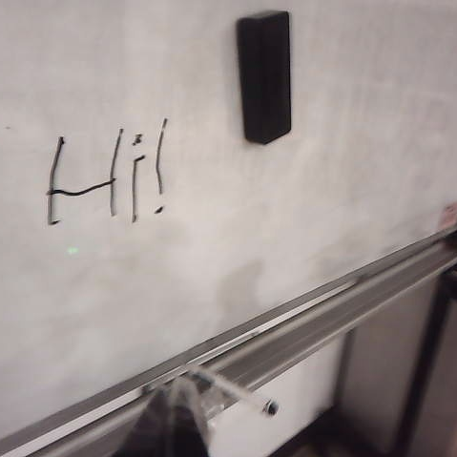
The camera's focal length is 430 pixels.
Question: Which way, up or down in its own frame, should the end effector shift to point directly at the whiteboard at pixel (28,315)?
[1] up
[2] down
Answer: 2

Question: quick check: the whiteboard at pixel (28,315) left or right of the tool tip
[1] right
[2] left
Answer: 2

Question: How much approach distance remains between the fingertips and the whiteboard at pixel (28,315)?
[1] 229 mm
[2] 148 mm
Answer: 1

